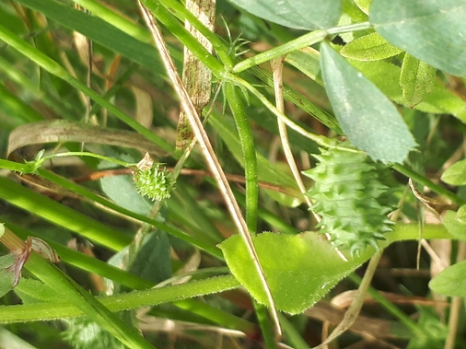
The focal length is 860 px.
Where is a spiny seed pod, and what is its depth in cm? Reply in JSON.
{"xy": [350, 199], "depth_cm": 11.9}
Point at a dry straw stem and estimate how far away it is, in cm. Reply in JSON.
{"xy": [208, 154], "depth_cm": 12.7}
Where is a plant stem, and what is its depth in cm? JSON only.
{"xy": [247, 154], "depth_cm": 12.6}
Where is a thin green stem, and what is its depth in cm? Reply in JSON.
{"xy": [130, 214], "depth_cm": 13.9}
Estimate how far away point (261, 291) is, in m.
0.130
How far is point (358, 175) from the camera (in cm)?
11.9
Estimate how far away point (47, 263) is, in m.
0.128
